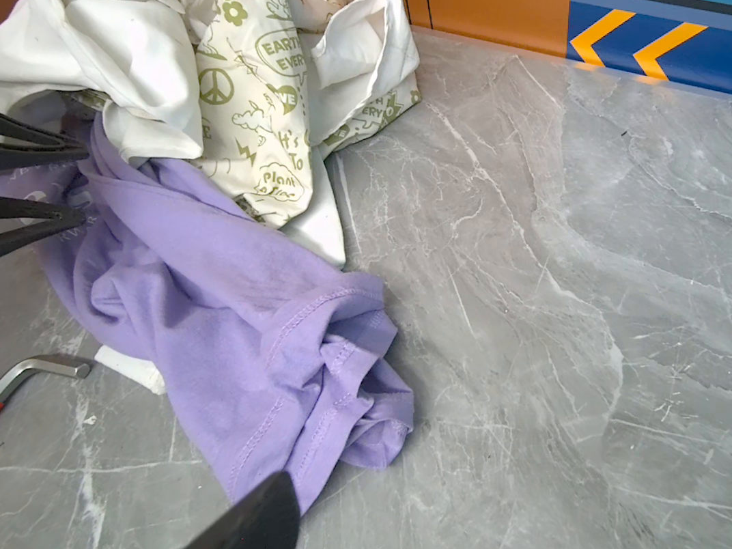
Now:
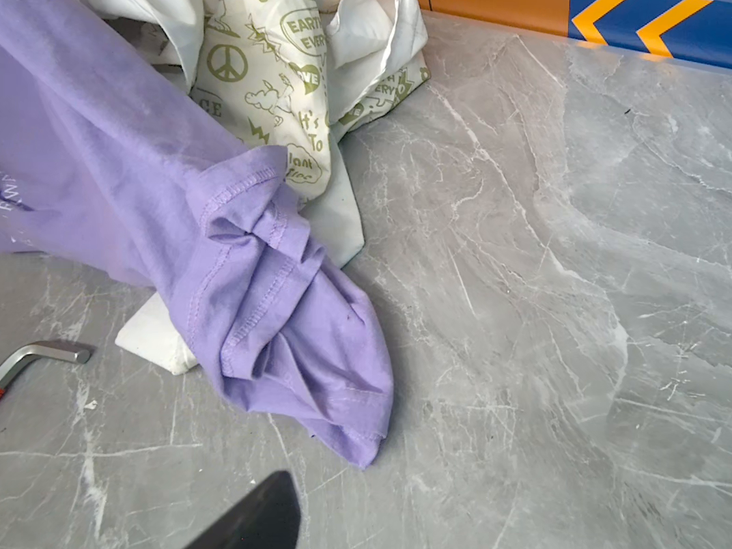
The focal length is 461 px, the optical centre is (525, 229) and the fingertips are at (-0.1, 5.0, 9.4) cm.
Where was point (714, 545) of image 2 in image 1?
out of view
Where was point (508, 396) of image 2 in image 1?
[505, 415]
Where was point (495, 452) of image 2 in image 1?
[492, 471]
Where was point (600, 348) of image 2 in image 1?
[596, 369]
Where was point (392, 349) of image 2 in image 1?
[391, 367]
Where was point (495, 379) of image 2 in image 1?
[492, 398]
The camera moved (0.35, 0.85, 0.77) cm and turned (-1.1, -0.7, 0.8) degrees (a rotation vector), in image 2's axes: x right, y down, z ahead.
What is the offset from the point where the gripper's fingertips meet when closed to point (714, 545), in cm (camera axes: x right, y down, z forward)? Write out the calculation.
In image 1: out of view, so can't triangulate
Depth by eye ≈ 25.8 cm
Right of the camera ≈ 10.6 cm
Down from the camera ≈ 16.6 cm
From the fingertips = (right, down, depth) − fingertips = (10.6, 16.6, 25.8) − (-0.1, 5.0, 9.4) = (10.7, 11.6, 16.4) cm
Between the fingers? no
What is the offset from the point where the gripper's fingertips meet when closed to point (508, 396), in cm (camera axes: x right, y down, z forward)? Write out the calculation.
In image 1: (505, 415)
Lens distortion: small
Without the rotation = (505, 415) rotated by (1.1, 0.7, -0.8) degrees = (513, 405)
Disparity in y = 405 − 396 = 9 px, too small to triangulate
Depth by eye ≈ 31.0 cm
Right of the camera ≈ -1.1 cm
Down from the camera ≈ 10.5 cm
From the fingertips = (right, down, depth) − fingertips = (-1.1, 10.5, 31.0) − (-0.1, 5.0, 9.4) = (-1.0, 5.5, 21.6) cm
Between the fingers? no
